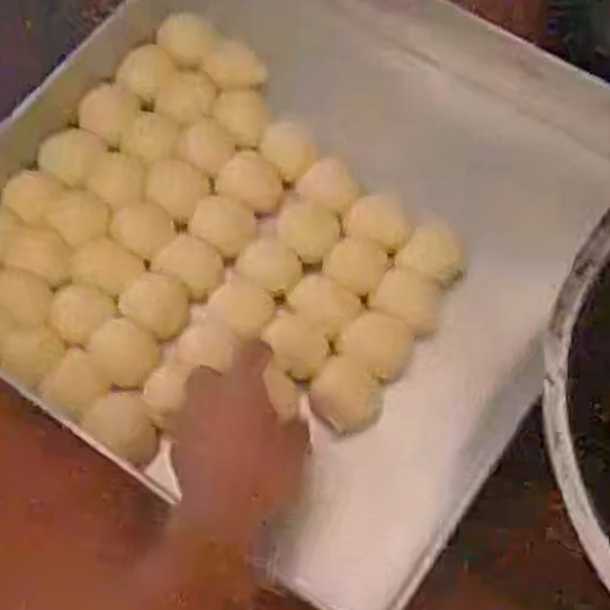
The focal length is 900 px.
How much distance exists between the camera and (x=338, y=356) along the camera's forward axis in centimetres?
61.1

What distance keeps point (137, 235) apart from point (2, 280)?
0.323ft

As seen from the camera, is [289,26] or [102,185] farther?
[289,26]

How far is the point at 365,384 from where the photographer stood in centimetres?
61.3

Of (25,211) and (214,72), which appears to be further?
(214,72)

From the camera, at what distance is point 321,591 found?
58.8 centimetres

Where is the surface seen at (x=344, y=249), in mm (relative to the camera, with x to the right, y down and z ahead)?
(29, -40, 654)

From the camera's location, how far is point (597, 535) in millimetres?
445

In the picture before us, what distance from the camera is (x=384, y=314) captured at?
2.057 ft

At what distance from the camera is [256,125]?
0.701 meters

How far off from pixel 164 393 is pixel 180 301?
8.0 cm

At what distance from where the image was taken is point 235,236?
65.8cm

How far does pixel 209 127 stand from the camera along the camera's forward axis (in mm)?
695

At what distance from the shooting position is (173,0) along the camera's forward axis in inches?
28.61

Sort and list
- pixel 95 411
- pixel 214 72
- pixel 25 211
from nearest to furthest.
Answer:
pixel 95 411 < pixel 25 211 < pixel 214 72

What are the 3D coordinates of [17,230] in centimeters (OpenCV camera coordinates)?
(-20.1, -5.2, 63.6)

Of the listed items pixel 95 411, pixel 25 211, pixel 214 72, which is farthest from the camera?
pixel 214 72

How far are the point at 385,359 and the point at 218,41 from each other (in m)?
0.294

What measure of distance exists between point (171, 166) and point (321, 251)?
0.130 metres

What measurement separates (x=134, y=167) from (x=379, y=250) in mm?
192

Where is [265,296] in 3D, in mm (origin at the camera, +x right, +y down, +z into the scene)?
(-28, -6, 636)

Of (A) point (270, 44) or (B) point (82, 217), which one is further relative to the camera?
(A) point (270, 44)

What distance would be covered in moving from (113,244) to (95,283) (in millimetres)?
32
